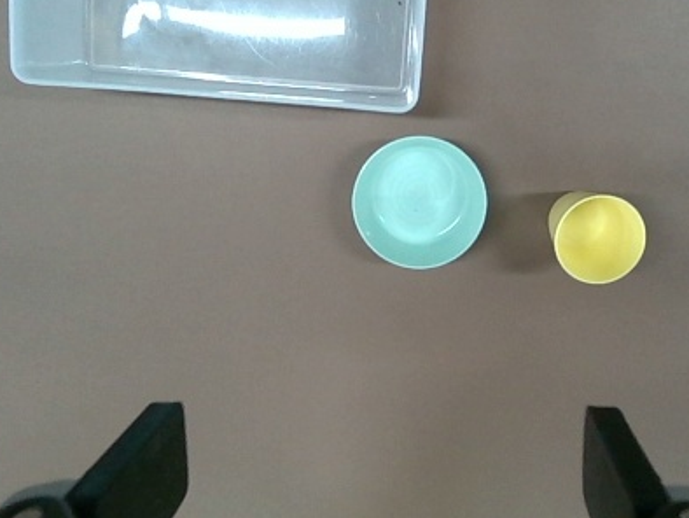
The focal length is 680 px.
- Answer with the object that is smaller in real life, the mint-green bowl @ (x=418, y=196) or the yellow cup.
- The yellow cup.
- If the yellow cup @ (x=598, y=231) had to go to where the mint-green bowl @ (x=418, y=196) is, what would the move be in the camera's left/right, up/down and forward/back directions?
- Left by 6.4 in / up by 1.2 in / forward by 1.4 in.
